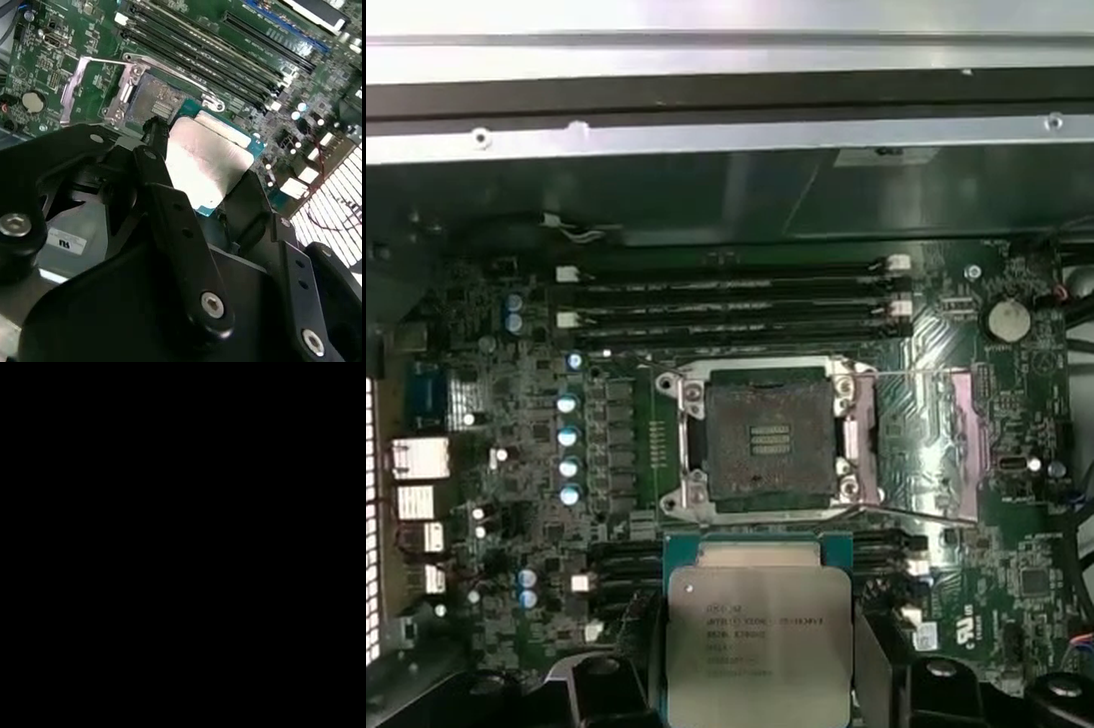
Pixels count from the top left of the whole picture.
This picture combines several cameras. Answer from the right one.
Input: Please give distance of point (377, 256) from the open socket at (765, 438).
Output: 17.4 cm.
Input: Please give distance of point (820, 90) from point (399, 233).
Output: 15.7 cm.
Input: Please give distance of point (831, 659) from point (447, 698).
Output: 8.6 cm.
Input: Please give distance of point (527, 112) from point (387, 274).
Output: 10.2 cm.
Input: Please tell me the depth of the open socket at (765, 438) as seen from the camera.
Output: 30.1 cm.
Input: Guess how far point (831, 659) is from the lens.
Output: 14.9 cm.
